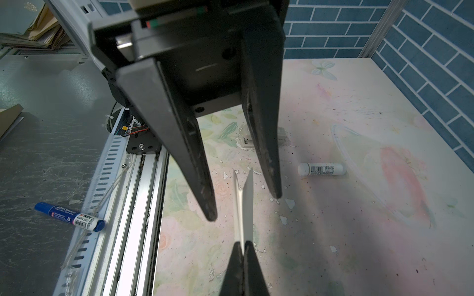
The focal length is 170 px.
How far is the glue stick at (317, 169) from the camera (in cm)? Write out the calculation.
Actual size ≈ 10.2 cm
Edges: (297, 169), (345, 169)
Size in the image = 345 - 297 = 48 px
Depth = focal length × actual size / size in the image = 170 × 10.2 / 48 = 36.1 cm
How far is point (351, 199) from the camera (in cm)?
34.7
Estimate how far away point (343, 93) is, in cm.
52.2
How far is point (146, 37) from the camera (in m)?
0.077
